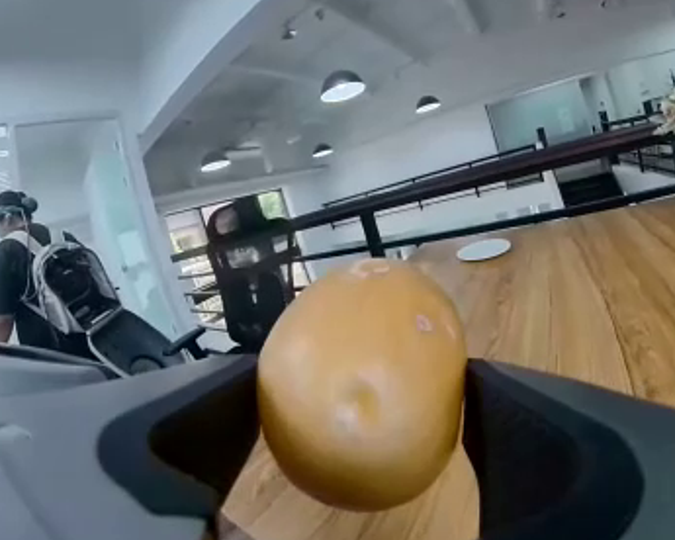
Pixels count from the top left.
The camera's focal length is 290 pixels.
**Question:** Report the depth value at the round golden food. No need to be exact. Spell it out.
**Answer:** Three inches

